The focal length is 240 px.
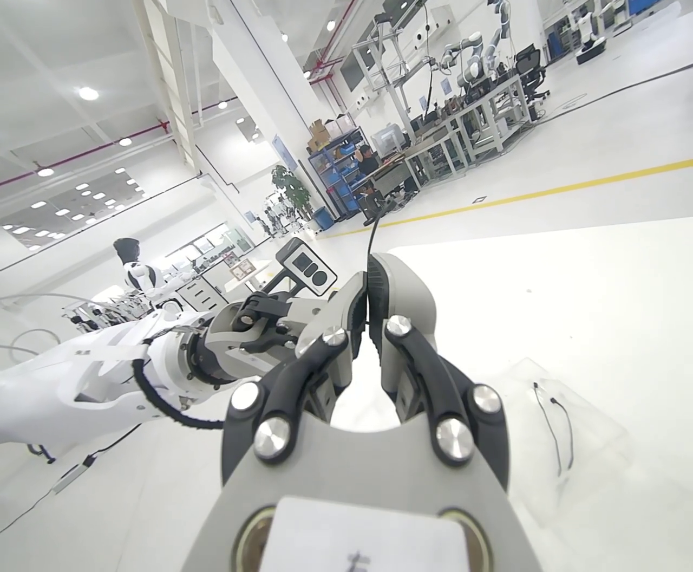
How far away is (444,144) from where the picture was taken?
3.719m

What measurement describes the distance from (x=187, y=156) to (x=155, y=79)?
170.6 centimetres

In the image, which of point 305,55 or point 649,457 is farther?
point 305,55

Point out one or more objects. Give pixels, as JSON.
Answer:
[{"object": "thin black zip tie", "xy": [374, 226]}, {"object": "clear shallow tray", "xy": [591, 413]}]

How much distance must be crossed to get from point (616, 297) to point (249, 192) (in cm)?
726.6

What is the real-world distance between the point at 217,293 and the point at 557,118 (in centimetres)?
527.1

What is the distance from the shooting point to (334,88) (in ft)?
20.770

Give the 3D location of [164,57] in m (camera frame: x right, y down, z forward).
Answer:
(-3.734, -3.866, 4.434)

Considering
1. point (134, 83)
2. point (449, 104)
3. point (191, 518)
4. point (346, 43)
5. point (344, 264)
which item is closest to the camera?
point (191, 518)

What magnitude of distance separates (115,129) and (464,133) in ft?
23.913

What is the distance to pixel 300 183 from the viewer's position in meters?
5.183

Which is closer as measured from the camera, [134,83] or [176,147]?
[134,83]

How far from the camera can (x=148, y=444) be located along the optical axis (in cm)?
200.0

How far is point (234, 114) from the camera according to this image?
20.402 ft

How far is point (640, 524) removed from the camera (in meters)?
0.167

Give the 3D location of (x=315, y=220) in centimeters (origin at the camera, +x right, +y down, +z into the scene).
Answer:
(-118.0, -106.0, 549.2)

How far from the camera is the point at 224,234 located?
6.231 metres

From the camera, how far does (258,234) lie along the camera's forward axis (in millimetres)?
6475
